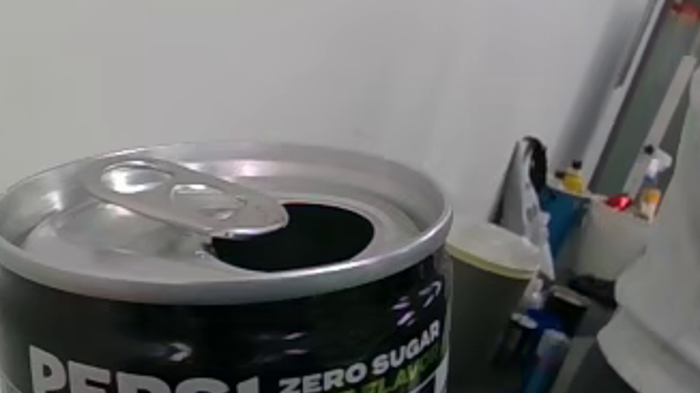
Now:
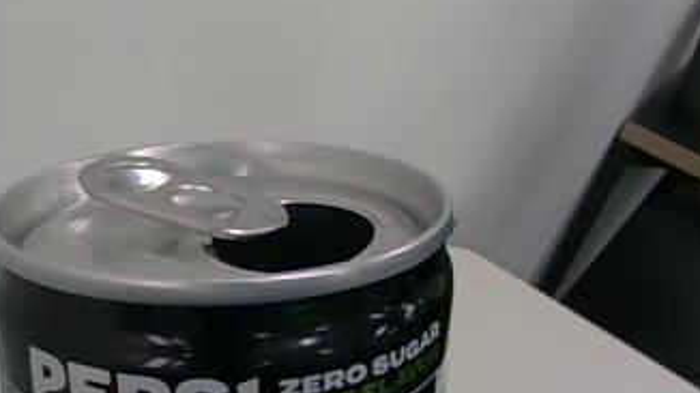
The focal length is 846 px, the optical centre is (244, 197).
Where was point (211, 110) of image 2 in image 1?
out of view
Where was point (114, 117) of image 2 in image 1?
out of view
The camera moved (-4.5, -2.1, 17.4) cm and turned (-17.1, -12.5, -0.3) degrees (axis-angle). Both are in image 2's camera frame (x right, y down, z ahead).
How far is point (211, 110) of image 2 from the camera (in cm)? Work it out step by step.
Same point in image 1: out of view, so can't triangulate
Depth by eye ≈ 35.1 cm
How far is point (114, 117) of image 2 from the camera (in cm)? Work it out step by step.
Same point in image 1: out of view, so can't triangulate
Depth by eye ≈ 30.4 cm
